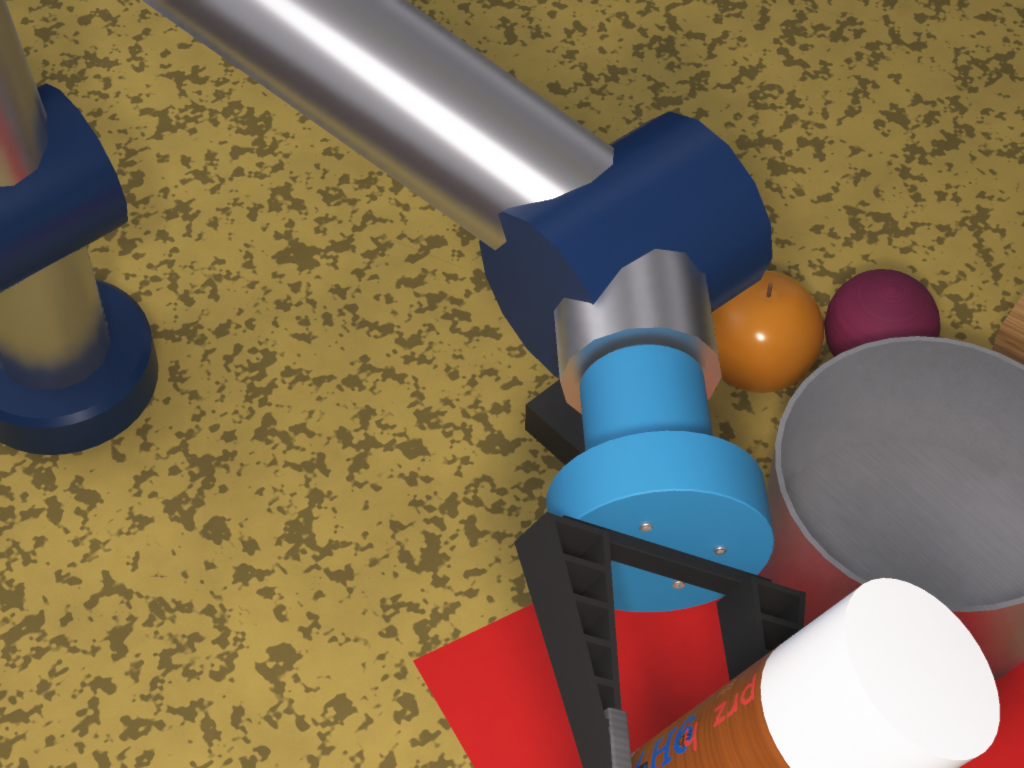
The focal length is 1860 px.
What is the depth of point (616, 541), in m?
0.680
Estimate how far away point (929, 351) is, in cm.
101.3
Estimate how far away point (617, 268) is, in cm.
74.3
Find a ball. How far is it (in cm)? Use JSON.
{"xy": [879, 310], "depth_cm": 106.0}
